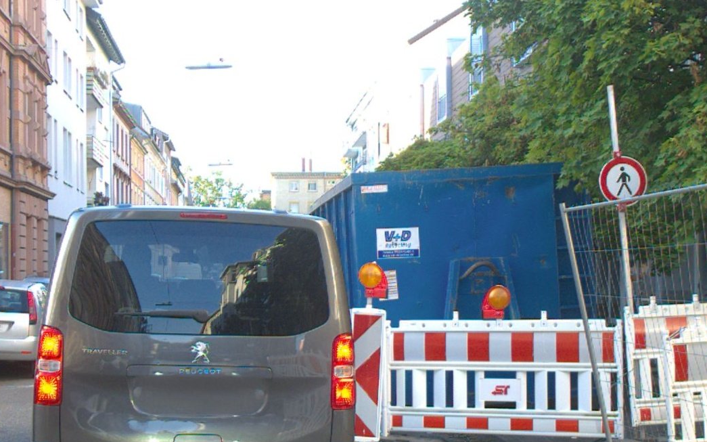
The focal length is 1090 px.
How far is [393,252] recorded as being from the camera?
37.3ft

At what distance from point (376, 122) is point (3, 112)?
4132 centimetres

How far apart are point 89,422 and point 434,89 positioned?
50747 mm

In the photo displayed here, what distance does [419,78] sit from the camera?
193 ft

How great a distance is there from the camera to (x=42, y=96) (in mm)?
36199

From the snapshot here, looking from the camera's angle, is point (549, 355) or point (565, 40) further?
point (565, 40)

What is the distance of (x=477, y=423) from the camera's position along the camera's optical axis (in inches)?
386

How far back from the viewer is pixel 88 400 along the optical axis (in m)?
5.65

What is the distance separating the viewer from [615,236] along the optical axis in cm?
1567

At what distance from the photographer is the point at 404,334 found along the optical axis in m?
10.0

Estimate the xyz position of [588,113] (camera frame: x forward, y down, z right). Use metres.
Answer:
(10.31, -0.95, 2.18)

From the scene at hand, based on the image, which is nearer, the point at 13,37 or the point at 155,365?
the point at 155,365

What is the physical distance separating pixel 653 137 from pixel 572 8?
149 centimetres

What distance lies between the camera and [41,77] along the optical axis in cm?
3587

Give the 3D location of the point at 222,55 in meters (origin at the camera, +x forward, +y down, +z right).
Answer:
(30.88, -4.43, -3.68)

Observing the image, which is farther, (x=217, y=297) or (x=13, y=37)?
(x=13, y=37)

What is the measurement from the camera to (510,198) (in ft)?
37.9

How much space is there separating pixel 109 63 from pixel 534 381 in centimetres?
5055

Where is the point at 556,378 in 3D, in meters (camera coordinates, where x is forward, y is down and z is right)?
(11.53, 1.58, 2.14)

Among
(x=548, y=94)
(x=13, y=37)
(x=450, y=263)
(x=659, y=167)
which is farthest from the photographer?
(x=13, y=37)

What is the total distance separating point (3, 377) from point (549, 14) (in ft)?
36.4

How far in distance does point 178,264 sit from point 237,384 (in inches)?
27.2

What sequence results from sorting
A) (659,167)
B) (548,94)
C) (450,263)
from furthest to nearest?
(548,94)
(450,263)
(659,167)
